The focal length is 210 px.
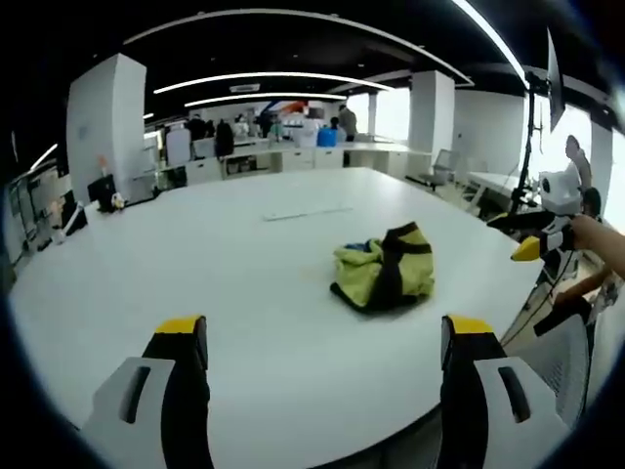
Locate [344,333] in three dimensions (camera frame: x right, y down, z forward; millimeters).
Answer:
(33, 148, 275)

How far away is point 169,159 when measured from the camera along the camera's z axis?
183.8 centimetres

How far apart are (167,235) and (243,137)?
5748 millimetres

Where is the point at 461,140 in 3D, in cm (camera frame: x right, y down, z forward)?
(322.6, -210.5, 364.8)

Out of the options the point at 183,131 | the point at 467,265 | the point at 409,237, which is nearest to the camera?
the point at 409,237

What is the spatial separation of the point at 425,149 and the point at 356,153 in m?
1.706

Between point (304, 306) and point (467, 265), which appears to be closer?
point (304, 306)

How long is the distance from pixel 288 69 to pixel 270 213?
524.4 centimetres

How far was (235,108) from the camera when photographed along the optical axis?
5.294 meters

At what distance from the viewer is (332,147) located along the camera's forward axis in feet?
8.497

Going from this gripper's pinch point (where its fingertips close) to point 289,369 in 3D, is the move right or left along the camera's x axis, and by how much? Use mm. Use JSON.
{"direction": "left", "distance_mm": 39}

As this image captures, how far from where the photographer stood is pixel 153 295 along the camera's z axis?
31.1 centimetres

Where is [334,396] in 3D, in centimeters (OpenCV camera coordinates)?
(1.5, 19.5, 18.8)

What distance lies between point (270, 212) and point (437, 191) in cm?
324.2

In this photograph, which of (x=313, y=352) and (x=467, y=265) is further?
(x=467, y=265)

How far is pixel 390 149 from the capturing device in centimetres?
300.1

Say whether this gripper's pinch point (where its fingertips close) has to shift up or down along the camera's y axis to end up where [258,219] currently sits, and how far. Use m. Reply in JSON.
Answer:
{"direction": "up", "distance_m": 0.087}

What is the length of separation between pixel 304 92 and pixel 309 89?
206mm

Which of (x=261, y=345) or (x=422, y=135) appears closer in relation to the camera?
(x=261, y=345)

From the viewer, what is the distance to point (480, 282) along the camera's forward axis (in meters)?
0.343

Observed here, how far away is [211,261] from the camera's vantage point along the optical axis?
419 millimetres

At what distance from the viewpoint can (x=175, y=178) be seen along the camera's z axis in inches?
96.30

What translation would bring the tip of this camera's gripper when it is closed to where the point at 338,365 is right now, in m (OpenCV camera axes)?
(0.024, 0.124, 0.103)

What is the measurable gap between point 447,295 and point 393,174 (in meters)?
3.065

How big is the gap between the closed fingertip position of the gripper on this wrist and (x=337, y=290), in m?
0.232

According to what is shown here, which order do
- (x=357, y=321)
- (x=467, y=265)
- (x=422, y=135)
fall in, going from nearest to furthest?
(x=357, y=321), (x=467, y=265), (x=422, y=135)

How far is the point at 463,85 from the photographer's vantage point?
3.003 metres
